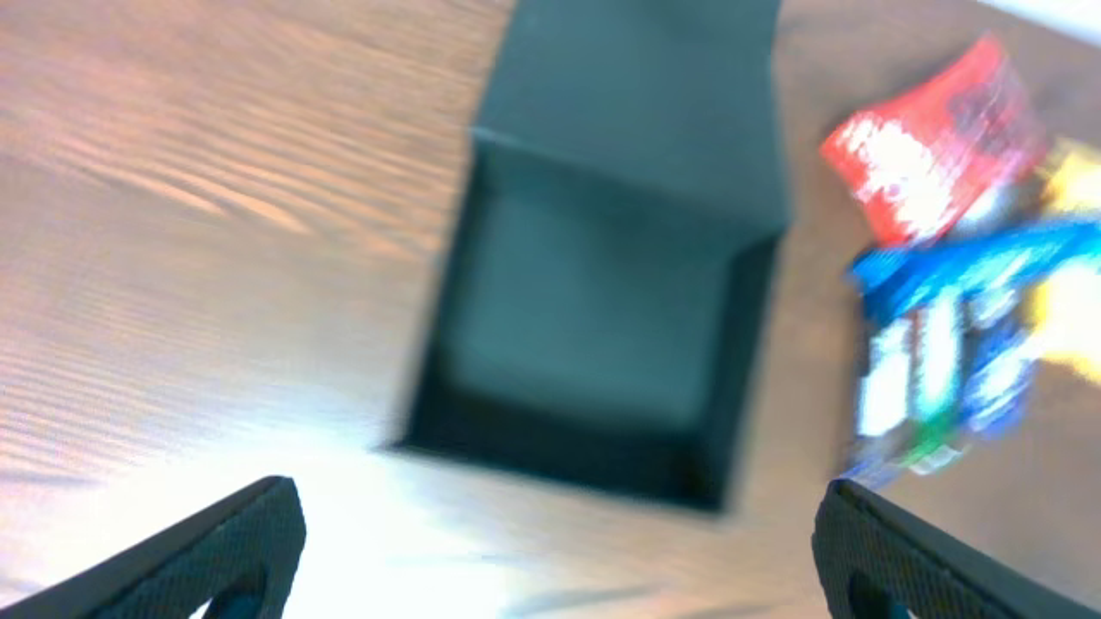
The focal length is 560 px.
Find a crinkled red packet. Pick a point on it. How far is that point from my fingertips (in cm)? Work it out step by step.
Where the fingertips would meet: at (549, 508), depth ≈ 9.5 cm
Crinkled red packet: at (947, 143), depth ≈ 40.1 cm
Forward = object depth − fingertip depth = 40.1 − 9.5 = 30.6 cm
Right of the fingertips ≈ 28.5 cm
Down from the fingertips ≈ -15.5 cm
Straight-line distance = √(forward² + right² + down²) = √(30.6² + 28.5² + (-15.5)²) = 44.6 cm
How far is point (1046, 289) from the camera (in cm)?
41.2
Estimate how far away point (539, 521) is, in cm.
37.2
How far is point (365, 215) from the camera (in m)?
0.378
